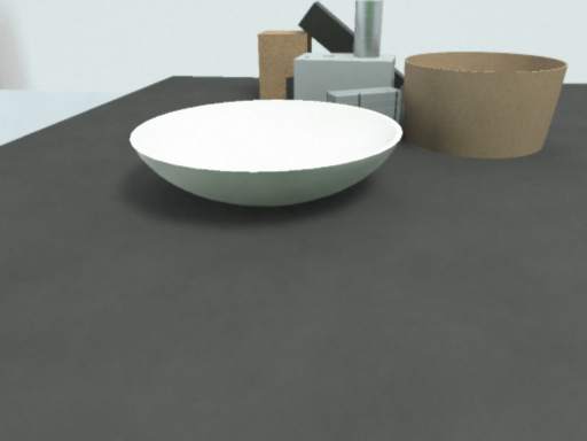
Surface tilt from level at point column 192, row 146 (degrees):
40
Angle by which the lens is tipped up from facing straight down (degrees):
65
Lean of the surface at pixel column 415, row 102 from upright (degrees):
5
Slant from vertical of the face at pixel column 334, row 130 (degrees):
43
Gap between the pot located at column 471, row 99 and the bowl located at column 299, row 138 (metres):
0.054
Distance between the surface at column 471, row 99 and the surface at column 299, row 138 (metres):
0.128
